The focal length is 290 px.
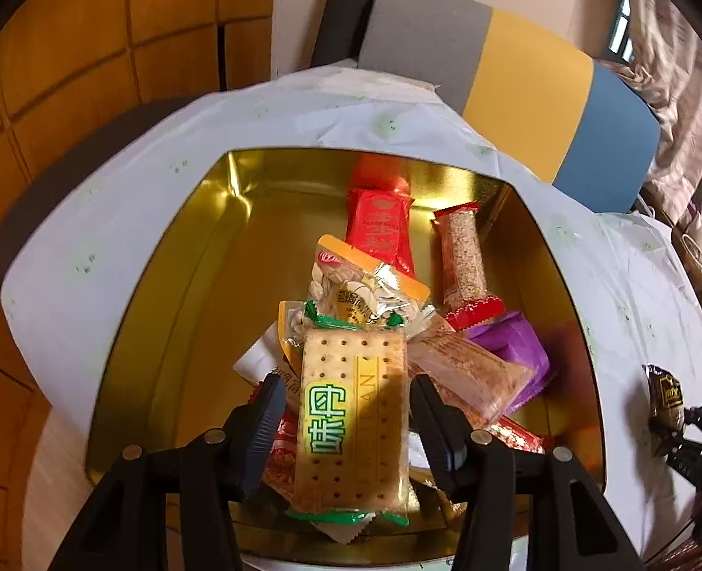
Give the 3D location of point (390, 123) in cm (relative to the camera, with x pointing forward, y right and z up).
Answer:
(37.4, 5.7, 23.4)

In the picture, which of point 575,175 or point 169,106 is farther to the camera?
point 575,175

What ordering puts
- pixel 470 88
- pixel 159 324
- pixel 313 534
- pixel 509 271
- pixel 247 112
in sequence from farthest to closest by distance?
pixel 470 88 > pixel 247 112 > pixel 509 271 > pixel 159 324 > pixel 313 534

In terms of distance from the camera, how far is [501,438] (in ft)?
0.443

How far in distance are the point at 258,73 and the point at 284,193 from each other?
3.887 ft

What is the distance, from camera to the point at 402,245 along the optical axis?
0.216 meters

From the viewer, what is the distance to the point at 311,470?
104 millimetres

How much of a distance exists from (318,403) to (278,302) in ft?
0.309

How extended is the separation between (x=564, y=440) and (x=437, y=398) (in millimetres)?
138

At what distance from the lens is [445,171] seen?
0.243 m

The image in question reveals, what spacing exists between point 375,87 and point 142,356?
0.652 m

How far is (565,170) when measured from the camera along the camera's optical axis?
0.735m

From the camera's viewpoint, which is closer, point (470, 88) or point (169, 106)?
point (169, 106)

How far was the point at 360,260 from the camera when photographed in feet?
0.607

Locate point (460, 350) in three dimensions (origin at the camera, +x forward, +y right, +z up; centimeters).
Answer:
(15.2, 6.1, -3.6)

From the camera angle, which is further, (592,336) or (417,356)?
(592,336)

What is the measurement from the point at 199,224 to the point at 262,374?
128 millimetres

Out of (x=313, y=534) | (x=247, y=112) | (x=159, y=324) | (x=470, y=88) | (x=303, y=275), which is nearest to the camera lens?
(x=313, y=534)

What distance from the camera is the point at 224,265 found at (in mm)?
210

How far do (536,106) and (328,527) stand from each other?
3.494ft

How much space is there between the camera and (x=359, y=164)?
247 millimetres

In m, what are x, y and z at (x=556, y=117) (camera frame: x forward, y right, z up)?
(0.645, 0.656, 0.549)

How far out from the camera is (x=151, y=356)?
143 mm
